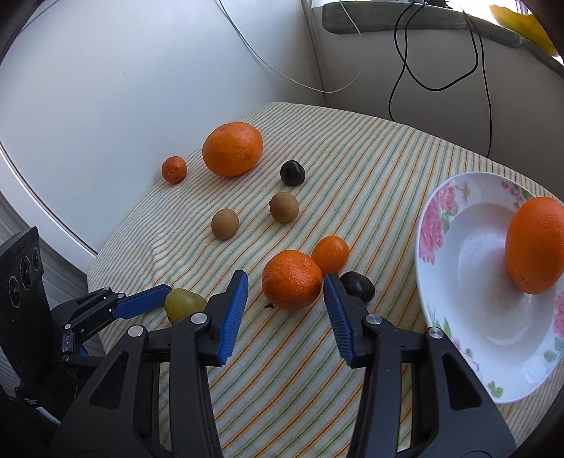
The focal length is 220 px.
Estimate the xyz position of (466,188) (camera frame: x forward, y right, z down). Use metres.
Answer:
(0.120, 0.141, -0.026)

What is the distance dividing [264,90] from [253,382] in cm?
42.9

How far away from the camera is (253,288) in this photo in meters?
0.155

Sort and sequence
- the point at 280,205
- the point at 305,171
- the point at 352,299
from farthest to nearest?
the point at 305,171, the point at 280,205, the point at 352,299

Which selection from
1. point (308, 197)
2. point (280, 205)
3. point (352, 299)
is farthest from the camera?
point (308, 197)

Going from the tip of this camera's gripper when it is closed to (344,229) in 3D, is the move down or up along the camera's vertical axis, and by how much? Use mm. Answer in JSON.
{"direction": "up", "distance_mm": 31}

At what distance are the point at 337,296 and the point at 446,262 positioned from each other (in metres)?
0.082

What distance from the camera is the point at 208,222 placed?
8.26 inches

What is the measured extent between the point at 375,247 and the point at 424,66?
0.362m

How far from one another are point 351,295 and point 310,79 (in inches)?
18.91

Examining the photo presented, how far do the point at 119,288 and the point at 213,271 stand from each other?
13.0 centimetres

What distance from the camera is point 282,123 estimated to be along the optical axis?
300 millimetres

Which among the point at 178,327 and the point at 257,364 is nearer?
the point at 178,327

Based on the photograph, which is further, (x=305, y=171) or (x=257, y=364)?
(x=305, y=171)

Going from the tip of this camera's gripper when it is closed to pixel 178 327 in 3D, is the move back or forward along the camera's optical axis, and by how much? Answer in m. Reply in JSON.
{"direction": "back", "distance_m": 0.061}

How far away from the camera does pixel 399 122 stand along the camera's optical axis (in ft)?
1.227

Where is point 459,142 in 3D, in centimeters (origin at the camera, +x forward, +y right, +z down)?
(30.5, 35.4, -16.2)

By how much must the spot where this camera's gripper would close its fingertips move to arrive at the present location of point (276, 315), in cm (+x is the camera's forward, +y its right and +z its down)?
(0.8, -0.6, 2.7)

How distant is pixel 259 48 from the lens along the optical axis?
0.300 metres

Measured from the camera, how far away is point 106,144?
0.204 m

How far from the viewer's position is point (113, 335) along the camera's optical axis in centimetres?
14.8

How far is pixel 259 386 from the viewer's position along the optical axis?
10.8 cm

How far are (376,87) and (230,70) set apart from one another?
0.289 m

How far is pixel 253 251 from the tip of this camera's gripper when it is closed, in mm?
55

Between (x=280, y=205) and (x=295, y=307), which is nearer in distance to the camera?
(x=295, y=307)

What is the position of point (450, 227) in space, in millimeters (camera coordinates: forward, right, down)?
(116, 115, 3)

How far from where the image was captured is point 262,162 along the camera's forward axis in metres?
0.249
